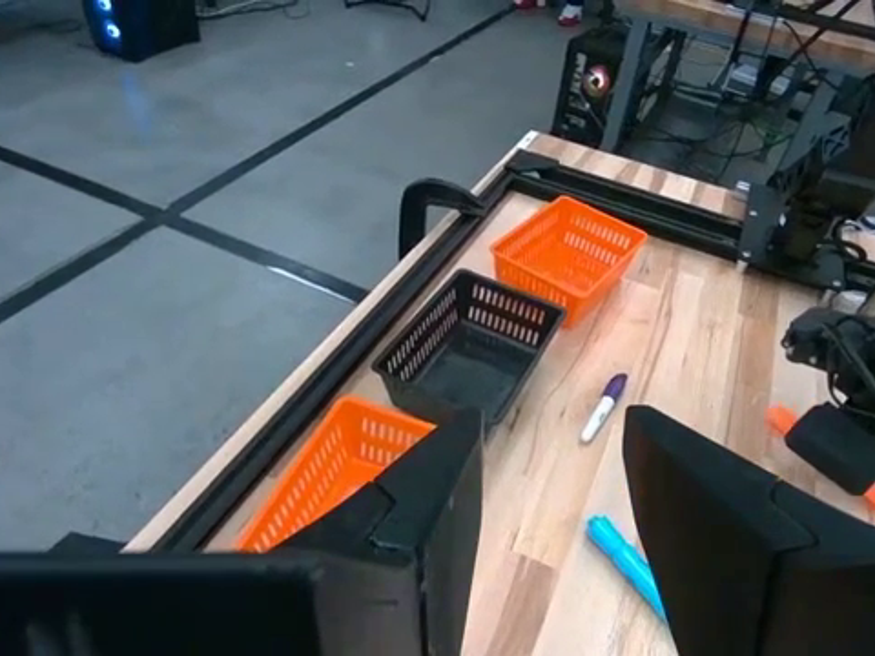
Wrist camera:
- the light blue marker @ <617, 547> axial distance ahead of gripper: 0.244 meters
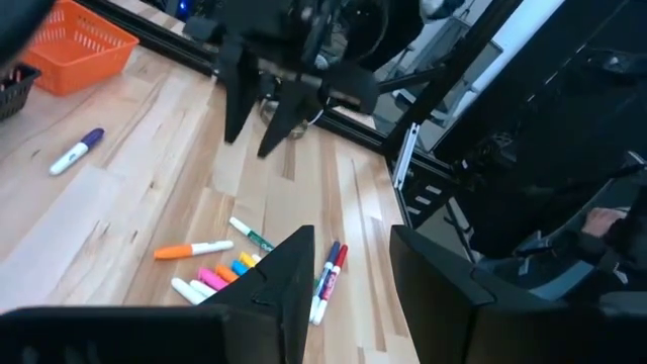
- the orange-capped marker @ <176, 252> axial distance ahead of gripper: 0.205 meters
